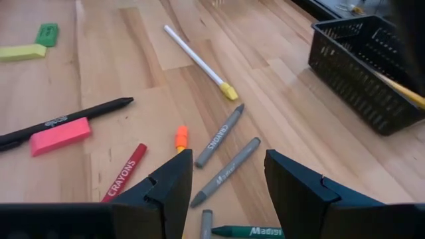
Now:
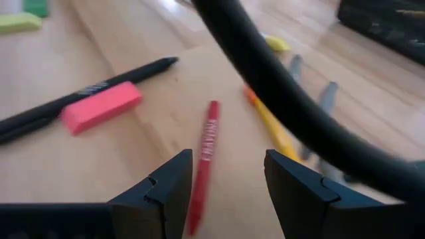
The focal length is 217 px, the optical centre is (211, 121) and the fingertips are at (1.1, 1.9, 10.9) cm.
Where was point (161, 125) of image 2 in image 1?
[96, 158]
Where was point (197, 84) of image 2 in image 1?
[140, 124]
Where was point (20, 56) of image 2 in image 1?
[21, 83]
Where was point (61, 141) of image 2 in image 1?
[23, 161]
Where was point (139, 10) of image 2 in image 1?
[127, 44]
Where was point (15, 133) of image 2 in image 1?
out of view
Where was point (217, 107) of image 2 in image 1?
[140, 151]
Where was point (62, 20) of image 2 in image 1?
[65, 49]
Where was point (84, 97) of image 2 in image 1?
[47, 128]
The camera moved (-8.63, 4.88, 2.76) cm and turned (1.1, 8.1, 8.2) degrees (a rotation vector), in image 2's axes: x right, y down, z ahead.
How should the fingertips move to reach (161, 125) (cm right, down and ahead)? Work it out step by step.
Match in image 1: (96, 158)
Lens distortion: small
Corrected for the turn = (96, 158) rotated by (-1.1, -8.1, -8.2) degrees = (60, 186)
Shift in x = 60 − 161 = -101 px
Pixels from centre = 60 − 211 = -151 px
Depth = (focal length × move right − pixels from centre × move ahead) / shift = (217 × (-8.63) − (-151) × 2.76) / (-101) = (-1872.71 − (-416.76)) / (-101) = -1455.95 / (-101) = 14.4 cm
Right of the camera = (x − centre x) × depth / focal length = (161 − 211) × 14.4 / 217 = -3.3 cm
Down from the camera = (y − centre y) × depth / focal length = (125 − 121) × 14.4 / 217 = 0.3 cm
Offset = (right, down, depth) − fingertips = (-3.3, 0.3, 14.4) − (1.1, 1.9, 10.9) = (-4.4, -1.6, 3.5) cm
Would the fingertips close on that exact spot? no
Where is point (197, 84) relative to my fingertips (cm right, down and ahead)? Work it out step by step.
Match in image 1: (140, 124)
Lens distortion: small
Corrected for the turn = (140, 124) rotated by (-1.1, -8.1, -8.2) degrees = (106, 141)
Shift in x = 106 − 197 = -91 px
Pixels from centre = 106 − 211 = -105 px
Depth = (focal length × move right − pixels from centre × move ahead) / shift = (217 × (-8.63) − (-105) × 2.76) / (-91) = (-1872.71 − (-289.8)) / (-91) = -1582.91 / (-91) = 17.4 cm
Right of the camera = (x − centre x) × depth / focal length = (197 − 211) × 17.4 / 217 = -1.1 cm
Down from the camera = (y − centre y) × depth / focal length = (84 − 121) × 17.4 / 217 = -3.0 cm
Offset = (right, down, depth) − fingertips = (-1.1, -3.0, 17.4) − (1.1, 1.9, 10.9) = (-2.2, -4.9, 6.5) cm
Would the fingertips close on that exact spot? no
